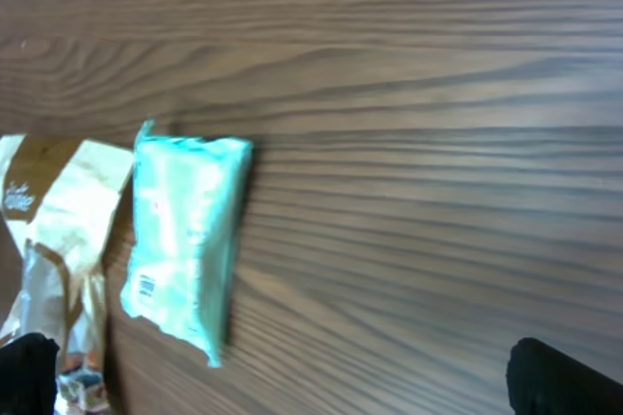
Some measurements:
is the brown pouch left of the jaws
yes
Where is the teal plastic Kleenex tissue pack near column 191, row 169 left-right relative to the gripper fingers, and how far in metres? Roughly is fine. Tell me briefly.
That's 0.05 m to the left.
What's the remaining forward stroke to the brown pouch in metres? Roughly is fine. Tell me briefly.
Roughly 0.20 m.
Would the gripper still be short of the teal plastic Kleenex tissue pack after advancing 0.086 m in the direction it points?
yes
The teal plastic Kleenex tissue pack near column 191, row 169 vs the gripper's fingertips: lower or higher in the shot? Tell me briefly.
In the shot, the teal plastic Kleenex tissue pack near column 191, row 169 appears higher than the gripper's fingertips.
